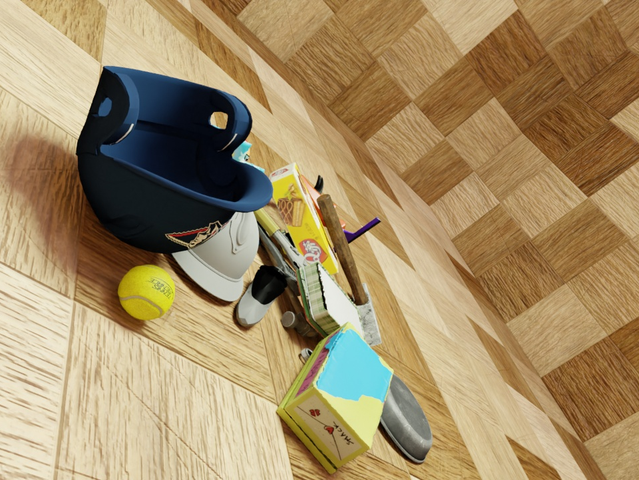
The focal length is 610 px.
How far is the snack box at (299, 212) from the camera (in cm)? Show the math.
Edges: (281, 167), (332, 274)
Actual span across the view ~ 24.5 cm
Span in pixels = sqrt((332 - 281)**2 + (274 - 167)**2) = 119 px
Distance from the camera = focal length * actual span / span in pixels = 610 * 24.5 / 119 = 125.6 cm
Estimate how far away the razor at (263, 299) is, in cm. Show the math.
Edges: (278, 268), (241, 326)
Actual span across the view ~ 10.9 cm
Span in pixels = sqrt((278 - 241)**2 + (326 - 268)**2) = 69 px
Distance from the camera = focal length * actual span / span in pixels = 610 * 10.9 / 69 = 96.4 cm
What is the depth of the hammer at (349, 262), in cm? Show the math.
Edges: (323, 194), (377, 345)
Actual span across the view ~ 33.3 cm
Span in pixels = sqrt((377 - 323)**2 + (345 - 194)**2) = 160 px
Distance from the camera = focal length * actual span / span in pixels = 610 * 33.3 / 160 = 127.0 cm
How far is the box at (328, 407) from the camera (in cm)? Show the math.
Edges: (298, 437), (382, 358)
Actual span across the view ~ 17.3 cm
Span in pixels = sqrt((382 - 298)**2 + (437 - 358)**2) = 115 px
Distance from the camera = focal length * actual span / span in pixels = 610 * 17.3 / 115 = 91.8 cm
